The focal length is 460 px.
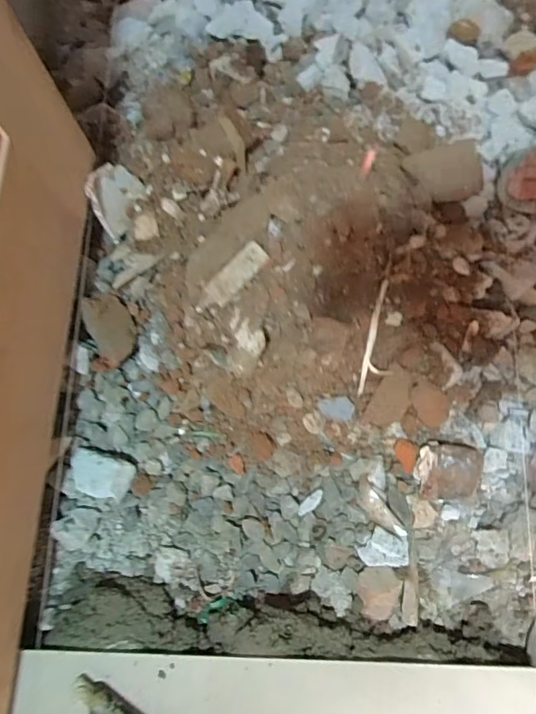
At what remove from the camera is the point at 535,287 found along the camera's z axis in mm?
718

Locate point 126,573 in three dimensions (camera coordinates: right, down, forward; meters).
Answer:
(-0.186, 0.285, 0.607)

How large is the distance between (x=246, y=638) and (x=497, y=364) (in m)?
0.516

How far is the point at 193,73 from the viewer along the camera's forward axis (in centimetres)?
79.0

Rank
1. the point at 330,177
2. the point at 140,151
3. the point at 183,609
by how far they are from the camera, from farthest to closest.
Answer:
the point at 140,151
the point at 330,177
the point at 183,609

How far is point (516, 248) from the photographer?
2.394 ft

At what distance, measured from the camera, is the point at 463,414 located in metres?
0.671

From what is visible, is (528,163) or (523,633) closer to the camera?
(523,633)

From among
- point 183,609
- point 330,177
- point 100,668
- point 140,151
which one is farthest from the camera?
point 140,151

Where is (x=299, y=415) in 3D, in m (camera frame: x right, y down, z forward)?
(0.044, 0.081, 0.642)

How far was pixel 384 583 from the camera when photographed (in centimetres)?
61.0

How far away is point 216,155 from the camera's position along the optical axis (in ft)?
2.167

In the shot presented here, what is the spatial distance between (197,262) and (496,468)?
513 mm

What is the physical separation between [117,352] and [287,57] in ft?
1.932

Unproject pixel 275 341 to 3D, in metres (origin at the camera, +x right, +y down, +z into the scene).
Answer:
(0.010, -0.020, 0.598)

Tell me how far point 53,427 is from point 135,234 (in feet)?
0.989

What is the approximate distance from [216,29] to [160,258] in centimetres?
43.7

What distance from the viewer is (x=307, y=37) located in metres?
0.809

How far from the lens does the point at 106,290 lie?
2.278 ft

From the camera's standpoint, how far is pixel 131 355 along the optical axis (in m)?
0.670

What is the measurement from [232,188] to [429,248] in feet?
0.998

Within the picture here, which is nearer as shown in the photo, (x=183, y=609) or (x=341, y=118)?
(x=183, y=609)

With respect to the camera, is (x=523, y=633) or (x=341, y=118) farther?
(x=341, y=118)
